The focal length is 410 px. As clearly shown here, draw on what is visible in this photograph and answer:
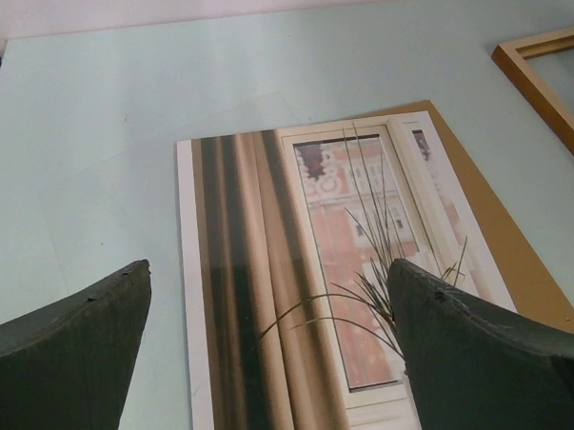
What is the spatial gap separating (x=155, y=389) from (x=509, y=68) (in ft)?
1.82

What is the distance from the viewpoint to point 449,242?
1.360ft

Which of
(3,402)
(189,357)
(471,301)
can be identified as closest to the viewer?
(3,402)

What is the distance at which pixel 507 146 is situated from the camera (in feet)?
1.58

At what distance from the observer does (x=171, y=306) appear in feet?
1.23

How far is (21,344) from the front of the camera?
2.89 inches

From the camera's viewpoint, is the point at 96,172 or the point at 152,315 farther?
the point at 96,172

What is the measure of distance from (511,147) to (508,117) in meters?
0.05

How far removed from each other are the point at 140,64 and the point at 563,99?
21.32 inches

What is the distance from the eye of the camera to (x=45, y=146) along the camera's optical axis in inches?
18.17

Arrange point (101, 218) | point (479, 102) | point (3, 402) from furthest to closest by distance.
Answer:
point (479, 102) > point (101, 218) > point (3, 402)

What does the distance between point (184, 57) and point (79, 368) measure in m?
0.52

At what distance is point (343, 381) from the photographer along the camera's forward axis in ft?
1.13

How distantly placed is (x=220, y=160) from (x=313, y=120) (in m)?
0.12

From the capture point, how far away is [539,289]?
393mm

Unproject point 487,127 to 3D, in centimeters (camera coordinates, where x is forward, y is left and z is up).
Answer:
(49.6, -23.9, 10.5)

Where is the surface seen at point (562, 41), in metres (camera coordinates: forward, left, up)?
(0.564, -0.371, 0.235)

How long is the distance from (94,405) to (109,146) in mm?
416

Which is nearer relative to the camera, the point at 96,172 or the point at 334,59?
the point at 96,172

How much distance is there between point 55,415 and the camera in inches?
3.24

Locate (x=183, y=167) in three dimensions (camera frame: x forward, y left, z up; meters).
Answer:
(0.449, 0.115, 0.052)

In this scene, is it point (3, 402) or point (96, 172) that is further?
point (96, 172)

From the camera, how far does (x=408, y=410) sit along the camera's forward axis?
33.5cm
